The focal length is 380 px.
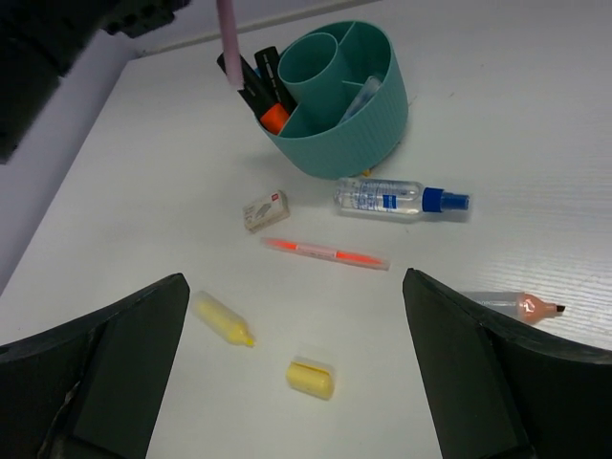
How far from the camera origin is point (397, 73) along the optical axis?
0.342 metres

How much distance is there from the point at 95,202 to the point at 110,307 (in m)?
0.611

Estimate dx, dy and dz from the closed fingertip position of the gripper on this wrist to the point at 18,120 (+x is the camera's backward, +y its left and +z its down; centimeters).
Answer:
(-1.0, 11.8, -6.7)

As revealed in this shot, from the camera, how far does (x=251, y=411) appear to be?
0.353 m

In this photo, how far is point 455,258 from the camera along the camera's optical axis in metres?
0.331

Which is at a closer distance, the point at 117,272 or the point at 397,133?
the point at 397,133

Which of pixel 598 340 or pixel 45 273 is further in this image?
pixel 45 273

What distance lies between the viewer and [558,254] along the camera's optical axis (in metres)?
0.296

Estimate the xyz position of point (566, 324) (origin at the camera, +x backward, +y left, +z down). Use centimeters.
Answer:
(-27.5, -19.0, 6.8)

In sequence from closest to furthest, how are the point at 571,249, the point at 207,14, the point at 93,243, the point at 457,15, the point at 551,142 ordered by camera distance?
the point at 571,249 → the point at 551,142 → the point at 457,15 → the point at 93,243 → the point at 207,14

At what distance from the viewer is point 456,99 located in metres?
0.400

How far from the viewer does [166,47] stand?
30.93 inches

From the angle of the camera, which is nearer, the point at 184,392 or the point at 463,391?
the point at 463,391

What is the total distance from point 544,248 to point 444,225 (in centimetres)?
8.2

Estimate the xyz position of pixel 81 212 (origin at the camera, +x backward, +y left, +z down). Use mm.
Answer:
(-636, 384, -33)

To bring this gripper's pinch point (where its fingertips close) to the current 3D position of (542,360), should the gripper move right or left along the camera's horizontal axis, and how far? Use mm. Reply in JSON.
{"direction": "right", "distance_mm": 44}

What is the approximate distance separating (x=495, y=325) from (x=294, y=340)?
0.294 meters

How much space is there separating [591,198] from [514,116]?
0.354 feet

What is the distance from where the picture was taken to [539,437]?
0.213 ft

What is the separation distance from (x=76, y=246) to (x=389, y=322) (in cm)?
52.3

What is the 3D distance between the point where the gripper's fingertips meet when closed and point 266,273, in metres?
0.268

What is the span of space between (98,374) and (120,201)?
576 millimetres

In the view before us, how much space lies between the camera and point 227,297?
422 millimetres

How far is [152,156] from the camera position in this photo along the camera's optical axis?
611mm

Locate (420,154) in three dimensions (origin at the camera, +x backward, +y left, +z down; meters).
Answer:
(-0.391, -0.116, -0.081)

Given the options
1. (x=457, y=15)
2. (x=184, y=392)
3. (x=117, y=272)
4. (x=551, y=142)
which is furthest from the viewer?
(x=117, y=272)

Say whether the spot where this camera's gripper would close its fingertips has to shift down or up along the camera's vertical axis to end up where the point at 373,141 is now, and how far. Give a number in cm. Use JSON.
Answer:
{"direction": "up", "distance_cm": 10.6}
